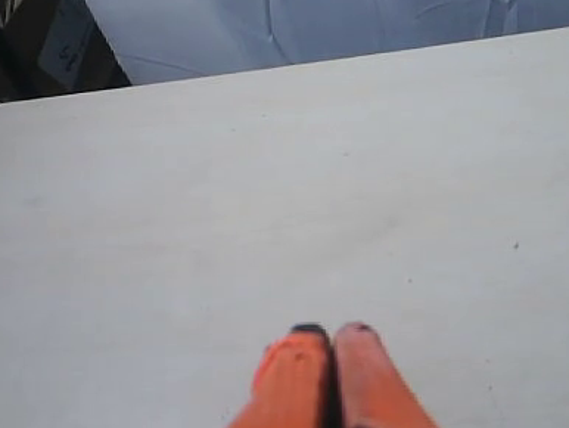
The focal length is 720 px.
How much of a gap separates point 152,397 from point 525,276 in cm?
28.2

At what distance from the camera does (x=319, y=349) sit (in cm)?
10.4

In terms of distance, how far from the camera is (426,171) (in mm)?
598

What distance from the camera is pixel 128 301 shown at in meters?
0.588

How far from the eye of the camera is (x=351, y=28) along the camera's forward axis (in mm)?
835

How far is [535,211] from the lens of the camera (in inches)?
21.69

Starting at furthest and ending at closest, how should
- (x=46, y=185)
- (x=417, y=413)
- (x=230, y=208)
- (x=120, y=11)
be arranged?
(x=120, y=11)
(x=46, y=185)
(x=230, y=208)
(x=417, y=413)

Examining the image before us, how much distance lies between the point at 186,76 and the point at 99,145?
0.202 metres

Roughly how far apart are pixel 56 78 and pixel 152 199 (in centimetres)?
37.6

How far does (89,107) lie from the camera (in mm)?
740

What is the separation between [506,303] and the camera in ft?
1.683

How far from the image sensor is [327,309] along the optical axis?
543mm

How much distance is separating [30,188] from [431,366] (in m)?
0.407

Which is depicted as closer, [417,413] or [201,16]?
[417,413]

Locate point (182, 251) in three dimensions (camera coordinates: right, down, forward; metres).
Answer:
(-0.084, 0.031, 0.606)

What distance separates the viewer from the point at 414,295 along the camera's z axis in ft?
1.749

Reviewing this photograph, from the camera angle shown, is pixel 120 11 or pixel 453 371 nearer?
pixel 453 371

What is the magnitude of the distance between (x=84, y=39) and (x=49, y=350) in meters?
0.538

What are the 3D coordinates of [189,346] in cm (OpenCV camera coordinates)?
(-7.0, 9.8, 55.2)

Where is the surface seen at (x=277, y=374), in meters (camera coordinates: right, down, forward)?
(-0.001, 0.021, 0.097)

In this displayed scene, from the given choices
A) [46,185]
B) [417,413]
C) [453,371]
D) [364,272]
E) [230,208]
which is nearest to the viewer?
[417,413]

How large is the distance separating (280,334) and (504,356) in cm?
16.0
